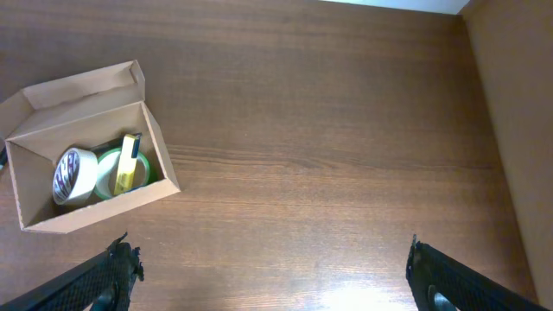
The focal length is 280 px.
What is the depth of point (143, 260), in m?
0.455
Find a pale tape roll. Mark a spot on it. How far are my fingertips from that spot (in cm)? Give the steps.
Where the fingertips would meet: pixel (273, 257), depth ~ 9.5 cm
Pale tape roll: pixel (75, 173), depth ~ 42.4 cm
Forward = object depth - fingertip depth = 42.4 - 9.5 = 32.9 cm
Right of the fingertips ~ -30.2 cm
Down from the fingertips ~ -0.7 cm
Total distance = sqrt(forward**2 + right**2 + down**2) = sqrt(32.9**2 + (-30.2)**2 + (-0.7)**2) = 44.7 cm
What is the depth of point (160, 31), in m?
0.593
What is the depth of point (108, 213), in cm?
44.1
